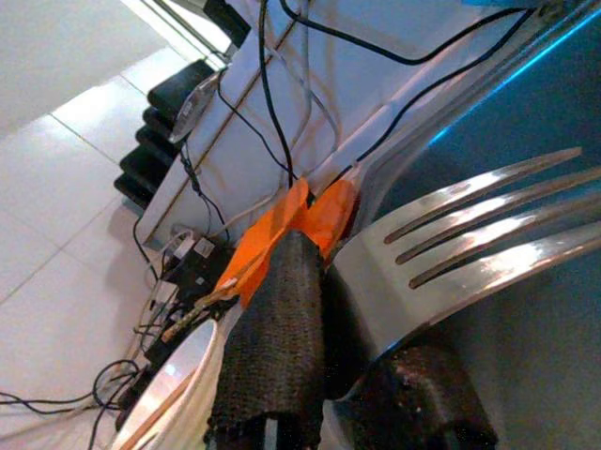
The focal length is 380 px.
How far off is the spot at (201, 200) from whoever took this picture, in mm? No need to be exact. Roughly 760 mm.
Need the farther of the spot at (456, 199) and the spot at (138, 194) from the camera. That would be the spot at (138, 194).
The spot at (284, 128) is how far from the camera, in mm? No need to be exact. Close to 563 mm.
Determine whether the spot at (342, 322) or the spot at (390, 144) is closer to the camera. I'd say the spot at (342, 322).
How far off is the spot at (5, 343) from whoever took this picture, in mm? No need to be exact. Its depth is about 704 mm.
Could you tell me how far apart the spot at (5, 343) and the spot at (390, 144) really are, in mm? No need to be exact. I get 777 mm.
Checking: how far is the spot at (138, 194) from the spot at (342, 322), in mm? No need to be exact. Estimated: 901 mm.
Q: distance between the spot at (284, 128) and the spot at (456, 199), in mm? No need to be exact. Straight line: 503 mm.
